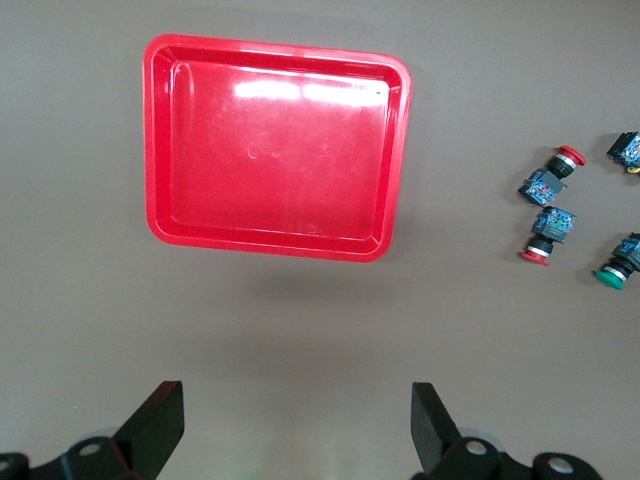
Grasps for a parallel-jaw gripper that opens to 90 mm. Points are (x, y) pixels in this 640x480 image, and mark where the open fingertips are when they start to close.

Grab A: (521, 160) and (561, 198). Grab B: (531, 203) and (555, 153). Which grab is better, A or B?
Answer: A

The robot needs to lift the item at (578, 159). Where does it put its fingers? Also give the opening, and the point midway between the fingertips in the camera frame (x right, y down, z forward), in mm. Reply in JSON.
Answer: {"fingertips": [[526, 203], [563, 143]], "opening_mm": 90, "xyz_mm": [298, -94, 518]}

